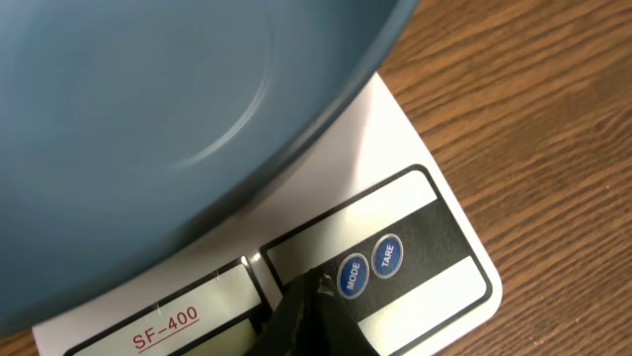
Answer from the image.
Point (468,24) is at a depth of 16.3 centimeters.
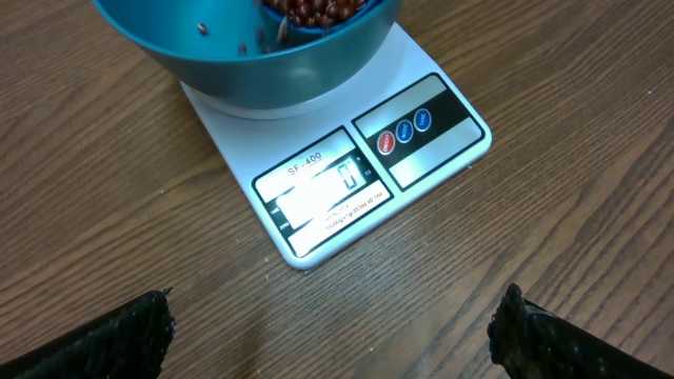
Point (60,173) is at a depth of 23.8 centimeters.
